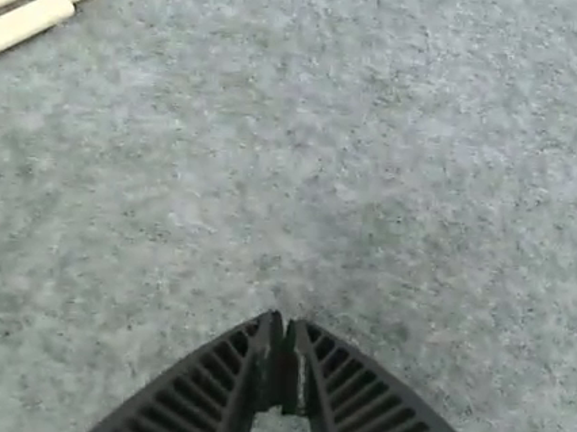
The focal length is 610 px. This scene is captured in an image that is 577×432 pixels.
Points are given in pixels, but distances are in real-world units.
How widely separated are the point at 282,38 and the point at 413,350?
120 mm

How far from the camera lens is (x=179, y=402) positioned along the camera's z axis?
0.100m

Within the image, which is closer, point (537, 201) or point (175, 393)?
point (175, 393)

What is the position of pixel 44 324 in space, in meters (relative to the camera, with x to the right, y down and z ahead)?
(-0.066, 0.030, 0.170)

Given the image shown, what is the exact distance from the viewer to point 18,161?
18.9 centimetres

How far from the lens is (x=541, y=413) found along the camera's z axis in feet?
0.593

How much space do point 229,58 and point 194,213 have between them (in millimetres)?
61

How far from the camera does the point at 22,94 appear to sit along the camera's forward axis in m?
0.199

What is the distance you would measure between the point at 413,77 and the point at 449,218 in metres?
0.057

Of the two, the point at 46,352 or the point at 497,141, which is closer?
the point at 46,352

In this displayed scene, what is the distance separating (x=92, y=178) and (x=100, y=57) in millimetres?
46

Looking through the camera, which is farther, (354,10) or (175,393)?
(354,10)

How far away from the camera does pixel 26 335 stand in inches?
6.61

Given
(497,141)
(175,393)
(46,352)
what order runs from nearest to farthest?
(175,393) → (46,352) → (497,141)

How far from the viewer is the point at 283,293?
0.602 feet

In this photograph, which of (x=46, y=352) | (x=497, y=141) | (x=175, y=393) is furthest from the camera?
(x=497, y=141)

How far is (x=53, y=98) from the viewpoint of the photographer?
200 mm

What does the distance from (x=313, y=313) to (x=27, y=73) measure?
0.120 meters

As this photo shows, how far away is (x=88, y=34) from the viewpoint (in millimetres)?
212

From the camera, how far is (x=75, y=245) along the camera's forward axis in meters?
0.180

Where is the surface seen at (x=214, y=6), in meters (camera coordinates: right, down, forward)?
(-0.027, -0.077, 0.227)

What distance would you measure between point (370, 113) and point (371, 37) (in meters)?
0.035

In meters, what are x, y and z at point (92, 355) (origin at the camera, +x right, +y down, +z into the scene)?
(-0.053, 0.038, 0.168)
